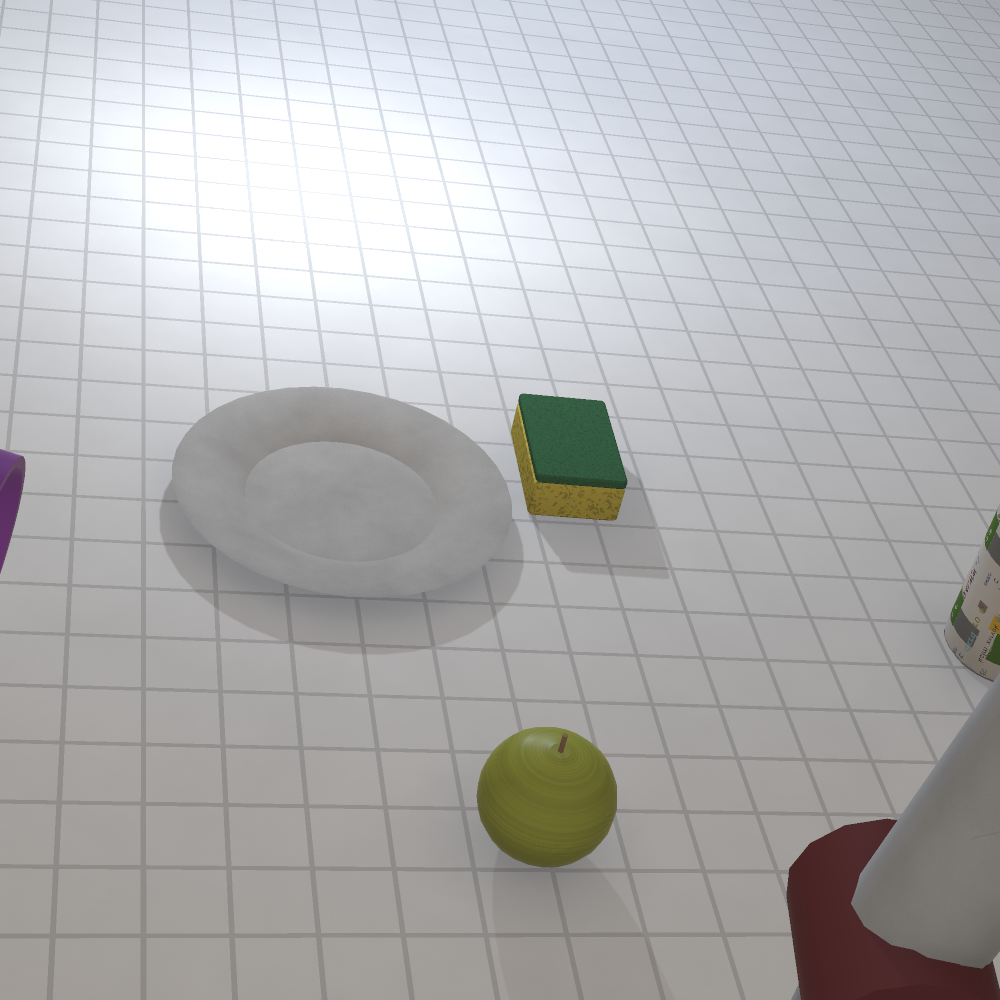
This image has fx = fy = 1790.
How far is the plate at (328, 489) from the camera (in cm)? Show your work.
True size ≈ 19.7 cm
Edge pixels: (172, 464), (511, 520)
Size in pixels = √((511 − 172)² + (520 − 464)²) = 344 px
Depth = focal length × true size / size in pixels = 1790 × 19.7 / 344 = 102.5 cm
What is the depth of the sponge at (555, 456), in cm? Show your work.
True size ≈ 6.7 cm
Edge pixels: (515, 453), (621, 461)
Size in pixels = √((621 − 515)² + (461 − 453)²) = 106 px
Depth = focal length × true size / size in pixels = 1790 × 6.7 / 106 = 113.1 cm
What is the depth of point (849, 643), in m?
1.034
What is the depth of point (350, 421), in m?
1.096
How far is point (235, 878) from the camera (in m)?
0.812
